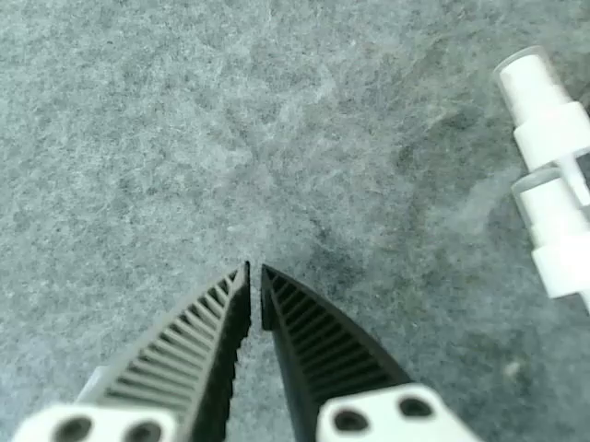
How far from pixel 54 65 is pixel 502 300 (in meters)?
0.191

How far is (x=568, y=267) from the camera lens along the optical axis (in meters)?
0.125

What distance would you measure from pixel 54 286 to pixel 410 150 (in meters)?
0.138

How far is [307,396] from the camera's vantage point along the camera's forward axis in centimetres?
8.3

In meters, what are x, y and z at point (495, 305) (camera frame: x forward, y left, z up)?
(0.136, -0.065, -0.026)

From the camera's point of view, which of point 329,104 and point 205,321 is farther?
point 329,104

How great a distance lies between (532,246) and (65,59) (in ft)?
0.624

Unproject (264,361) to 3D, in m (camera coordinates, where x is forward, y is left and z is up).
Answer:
(0.140, 0.010, -0.046)

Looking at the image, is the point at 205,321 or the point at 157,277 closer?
the point at 205,321

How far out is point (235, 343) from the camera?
0.359ft

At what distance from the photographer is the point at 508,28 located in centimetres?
15.5

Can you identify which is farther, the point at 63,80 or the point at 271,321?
the point at 63,80

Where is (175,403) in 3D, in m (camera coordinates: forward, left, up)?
(0.079, 0.023, -0.034)

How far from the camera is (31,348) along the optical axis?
0.490ft

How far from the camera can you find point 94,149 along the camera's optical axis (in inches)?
6.34

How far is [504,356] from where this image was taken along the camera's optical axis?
133 millimetres

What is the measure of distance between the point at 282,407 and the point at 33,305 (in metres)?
0.097

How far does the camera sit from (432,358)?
0.135 m

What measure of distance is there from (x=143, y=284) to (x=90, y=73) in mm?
89

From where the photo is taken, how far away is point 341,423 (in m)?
0.074

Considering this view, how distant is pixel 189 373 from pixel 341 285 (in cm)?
6.7
